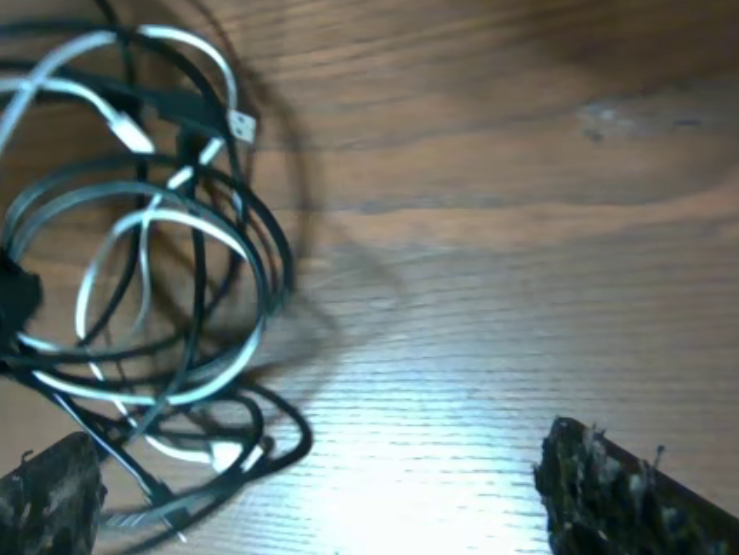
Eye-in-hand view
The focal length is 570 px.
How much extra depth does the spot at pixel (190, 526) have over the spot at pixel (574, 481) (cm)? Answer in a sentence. Behind the spot at pixel (574, 481), at a greater camera distance, sits the spot at pixel (190, 526), by 18.3 centimetres.
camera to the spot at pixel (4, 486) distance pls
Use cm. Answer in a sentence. In this image, the depth of the spot at pixel (4, 486) is roughly 6.9 centimetres.
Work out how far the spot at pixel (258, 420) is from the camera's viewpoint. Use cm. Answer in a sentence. The distance from the camera to the spot at pixel (258, 420) is 25.4 centimetres.
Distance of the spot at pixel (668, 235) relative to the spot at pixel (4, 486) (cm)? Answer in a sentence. The 3D distance between the spot at pixel (4, 486) and the spot at pixel (668, 235) comes to 21.0 centimetres.
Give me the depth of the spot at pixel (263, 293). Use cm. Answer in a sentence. The spot at pixel (263, 293) has a depth from the camera of 23.7 centimetres.
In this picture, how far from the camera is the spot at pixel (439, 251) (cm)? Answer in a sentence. The range from the camera to the spot at pixel (439, 251) is 22.8 centimetres.
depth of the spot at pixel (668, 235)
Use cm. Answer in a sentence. The distance from the camera to the spot at pixel (668, 235) is 20.9 centimetres.
